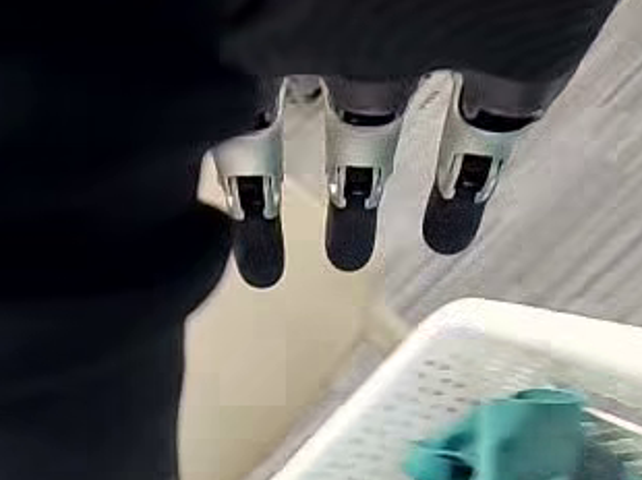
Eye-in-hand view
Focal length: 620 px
<question>How far back from the lens is point column 543, row 404?
[A] 16 cm
[B] 33 cm
[C] 23 cm
[D] 46 cm</question>
<answer>B</answer>
<question>Camera distance of point column 311, row 220?
[A] 9 cm
[B] 20 cm
[C] 44 cm</question>
<answer>C</answer>
<question>In three-dimensional space, how far apart are point column 491, row 439 and point column 543, row 476?
[A] 2 cm
[B] 5 cm
[C] 3 cm
[D] 8 cm</question>
<answer>C</answer>
<question>what is distance of point column 67, row 402 to the camera
[A] 3 cm
[B] 5 cm
[C] 1 cm
[D] 9 cm</question>
<answer>B</answer>
<question>From where this photo was taken, how far away is point column 491, row 439?
[A] 18 cm
[B] 10 cm
[C] 59 cm
[D] 33 cm</question>
<answer>D</answer>
<question>What's the depth to point column 597, row 387?
[A] 217 cm
[B] 30 cm
[C] 59 cm
[D] 113 cm</question>
<answer>B</answer>
